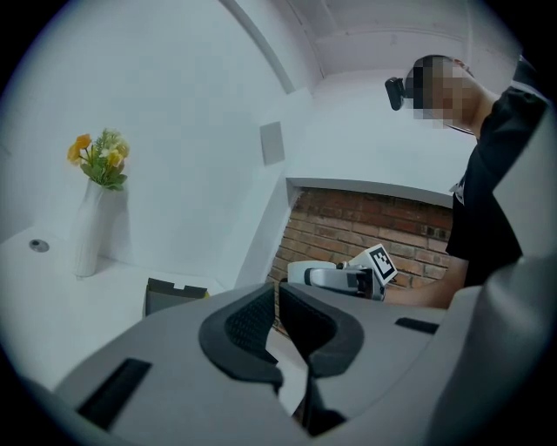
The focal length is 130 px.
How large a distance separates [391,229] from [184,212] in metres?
0.880

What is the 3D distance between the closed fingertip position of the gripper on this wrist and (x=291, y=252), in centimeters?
58.5

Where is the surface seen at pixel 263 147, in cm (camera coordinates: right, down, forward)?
(-8.5, -43.3, 69.5)

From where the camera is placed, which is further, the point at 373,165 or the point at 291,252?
the point at 291,252

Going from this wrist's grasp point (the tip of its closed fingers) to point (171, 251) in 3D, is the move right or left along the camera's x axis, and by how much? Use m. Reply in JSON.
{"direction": "left", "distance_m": 0.434}

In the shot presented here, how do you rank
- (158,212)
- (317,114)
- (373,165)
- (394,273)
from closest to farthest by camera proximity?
(394,273) → (158,212) → (373,165) → (317,114)

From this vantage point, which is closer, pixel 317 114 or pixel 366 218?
pixel 366 218

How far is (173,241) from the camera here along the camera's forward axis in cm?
43.7

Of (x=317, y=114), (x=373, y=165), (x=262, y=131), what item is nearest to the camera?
(x=373, y=165)

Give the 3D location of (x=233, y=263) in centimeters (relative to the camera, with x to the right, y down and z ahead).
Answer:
(-20.9, 19.4, 58.7)

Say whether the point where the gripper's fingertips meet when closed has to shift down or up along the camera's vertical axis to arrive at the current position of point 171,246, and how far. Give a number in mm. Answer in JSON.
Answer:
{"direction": "down", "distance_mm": 40}

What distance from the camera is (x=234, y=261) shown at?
589 millimetres

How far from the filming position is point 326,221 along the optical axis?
2.137 feet

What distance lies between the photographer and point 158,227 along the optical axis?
1.255ft

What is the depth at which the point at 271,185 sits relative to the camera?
653mm

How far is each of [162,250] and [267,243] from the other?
47.9cm

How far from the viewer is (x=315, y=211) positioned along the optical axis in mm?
704

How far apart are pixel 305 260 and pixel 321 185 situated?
1.288ft

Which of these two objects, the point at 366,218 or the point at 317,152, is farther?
the point at 317,152

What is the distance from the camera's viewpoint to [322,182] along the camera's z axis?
0.623m

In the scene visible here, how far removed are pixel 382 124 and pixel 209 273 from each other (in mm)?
1232

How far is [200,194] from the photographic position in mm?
493

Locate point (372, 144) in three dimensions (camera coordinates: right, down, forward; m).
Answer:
(0.467, -0.391, 0.514)

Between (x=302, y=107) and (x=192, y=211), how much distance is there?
2.965ft

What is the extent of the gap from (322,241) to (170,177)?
0.704 metres

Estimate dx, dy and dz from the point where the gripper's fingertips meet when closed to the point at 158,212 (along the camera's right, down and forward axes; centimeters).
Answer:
(-43.5, -8.8, 26.5)

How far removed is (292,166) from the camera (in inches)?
27.59
